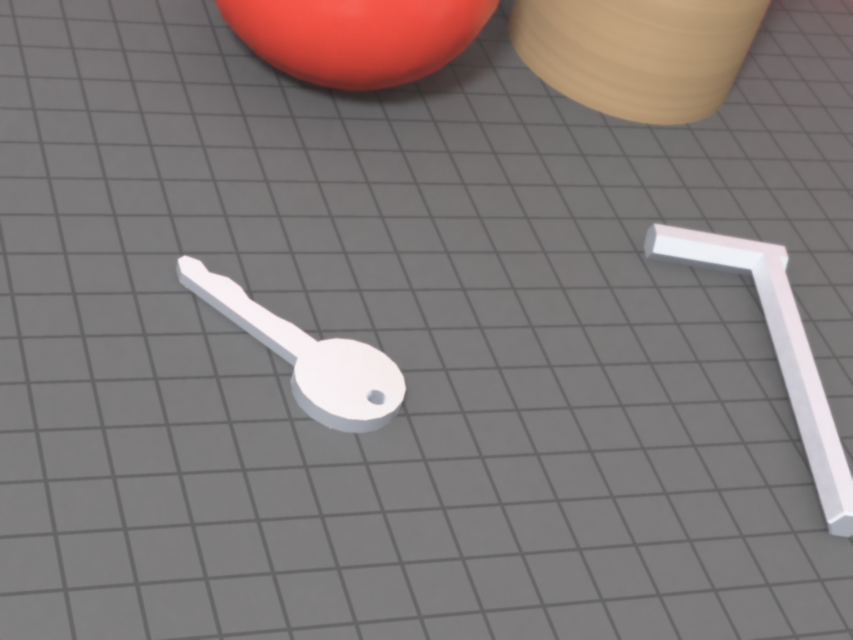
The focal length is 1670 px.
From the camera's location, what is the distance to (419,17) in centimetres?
35.6

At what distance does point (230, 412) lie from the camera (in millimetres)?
305

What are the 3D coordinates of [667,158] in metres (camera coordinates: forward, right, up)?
(0.404, 0.058, 0.039)

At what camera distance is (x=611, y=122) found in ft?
1.345

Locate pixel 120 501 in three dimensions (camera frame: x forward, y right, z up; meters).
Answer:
(0.283, -0.052, -0.031)

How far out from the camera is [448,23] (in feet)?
1.186

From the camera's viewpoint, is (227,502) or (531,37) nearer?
(227,502)

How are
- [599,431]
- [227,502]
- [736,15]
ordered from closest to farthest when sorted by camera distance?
[227,502] < [599,431] < [736,15]

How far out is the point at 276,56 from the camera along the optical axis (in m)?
0.368

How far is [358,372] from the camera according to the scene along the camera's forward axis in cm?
31.6

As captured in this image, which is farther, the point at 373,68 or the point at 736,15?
the point at 736,15

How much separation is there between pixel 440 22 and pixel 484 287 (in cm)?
5.8

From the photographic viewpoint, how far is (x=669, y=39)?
0.397 metres

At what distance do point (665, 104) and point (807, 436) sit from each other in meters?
0.109

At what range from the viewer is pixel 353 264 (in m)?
0.345

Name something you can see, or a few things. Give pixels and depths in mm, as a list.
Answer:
- hex key (785,348): 352 mm

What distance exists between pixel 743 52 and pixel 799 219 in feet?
0.152

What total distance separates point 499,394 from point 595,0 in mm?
117
